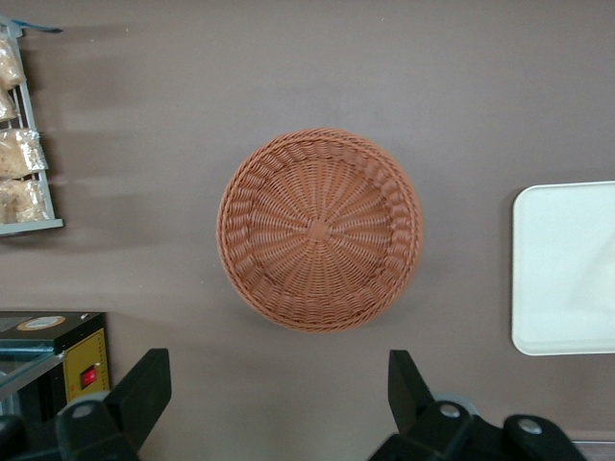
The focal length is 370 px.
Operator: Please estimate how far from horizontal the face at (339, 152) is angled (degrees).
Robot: 56
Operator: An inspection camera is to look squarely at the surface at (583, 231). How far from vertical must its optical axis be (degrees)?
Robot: 0
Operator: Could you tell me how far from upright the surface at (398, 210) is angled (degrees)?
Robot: 33
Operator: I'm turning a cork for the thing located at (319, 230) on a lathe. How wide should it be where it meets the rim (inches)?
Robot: 10.9
